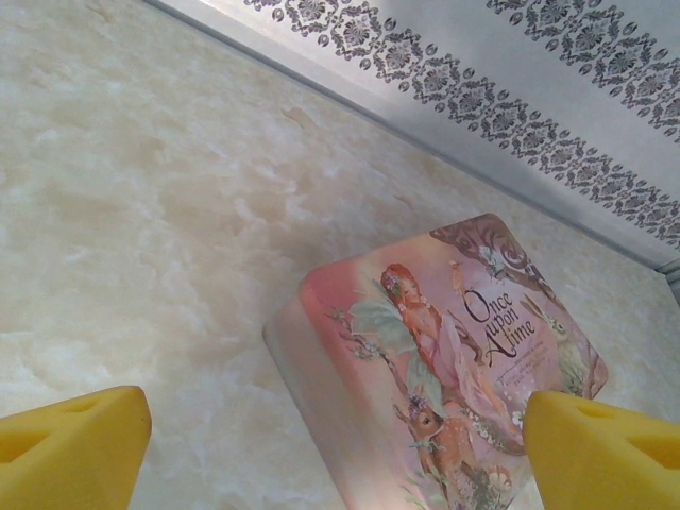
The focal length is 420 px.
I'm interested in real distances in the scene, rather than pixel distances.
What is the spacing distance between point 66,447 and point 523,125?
641 mm

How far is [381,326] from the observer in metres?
0.266

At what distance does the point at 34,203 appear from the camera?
11.22 inches

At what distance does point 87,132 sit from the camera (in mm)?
333

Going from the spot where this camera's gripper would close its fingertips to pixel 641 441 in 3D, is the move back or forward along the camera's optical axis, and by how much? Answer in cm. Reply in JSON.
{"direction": "back", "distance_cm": 2.4}

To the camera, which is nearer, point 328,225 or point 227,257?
point 227,257

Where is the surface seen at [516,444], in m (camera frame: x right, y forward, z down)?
(0.121, 0.273, 0.122)

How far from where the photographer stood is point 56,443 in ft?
0.216

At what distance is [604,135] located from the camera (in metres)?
0.589

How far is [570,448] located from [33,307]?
0.289 m

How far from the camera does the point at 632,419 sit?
76mm

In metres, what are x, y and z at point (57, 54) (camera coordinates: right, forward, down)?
(-0.238, 0.357, -0.176)

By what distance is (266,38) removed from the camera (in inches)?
19.84

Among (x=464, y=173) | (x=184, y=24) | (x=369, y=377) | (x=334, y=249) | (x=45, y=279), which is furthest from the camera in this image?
(x=464, y=173)

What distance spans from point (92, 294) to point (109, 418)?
0.227m

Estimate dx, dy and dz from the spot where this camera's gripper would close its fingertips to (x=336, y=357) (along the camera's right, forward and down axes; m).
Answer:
(0.001, 0.154, 0.024)

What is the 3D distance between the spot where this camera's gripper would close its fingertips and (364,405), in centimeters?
15.2

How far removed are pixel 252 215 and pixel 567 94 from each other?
1.486ft

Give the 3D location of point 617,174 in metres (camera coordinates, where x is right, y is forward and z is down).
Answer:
(0.443, 0.642, -0.130)

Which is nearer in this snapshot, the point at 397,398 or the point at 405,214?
the point at 397,398

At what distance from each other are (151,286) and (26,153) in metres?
0.134

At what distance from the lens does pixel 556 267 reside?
0.589m

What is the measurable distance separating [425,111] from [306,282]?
1.337ft

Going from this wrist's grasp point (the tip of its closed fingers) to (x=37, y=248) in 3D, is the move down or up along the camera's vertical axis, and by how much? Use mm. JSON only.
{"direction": "up", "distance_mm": 41}

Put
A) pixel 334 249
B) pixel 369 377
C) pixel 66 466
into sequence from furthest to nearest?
pixel 334 249
pixel 369 377
pixel 66 466

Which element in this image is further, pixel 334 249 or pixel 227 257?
pixel 334 249

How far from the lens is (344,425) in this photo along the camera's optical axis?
25.9 cm
